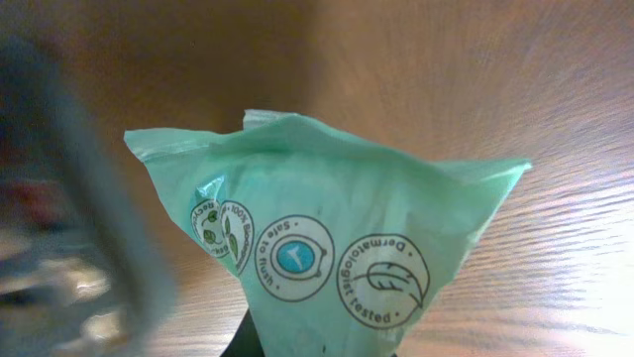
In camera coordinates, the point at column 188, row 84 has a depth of 16.1 centimetres.
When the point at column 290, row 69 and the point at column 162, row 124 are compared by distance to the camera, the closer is the point at column 290, row 69.
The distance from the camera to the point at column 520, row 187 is 12.5 centimetres.
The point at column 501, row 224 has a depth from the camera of 13.1 centimetres.
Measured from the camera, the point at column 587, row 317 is 13.2 centimetres away.
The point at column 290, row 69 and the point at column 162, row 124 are 8.1 centimetres apart.
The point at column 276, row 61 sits 14.2 centimetres from the camera.
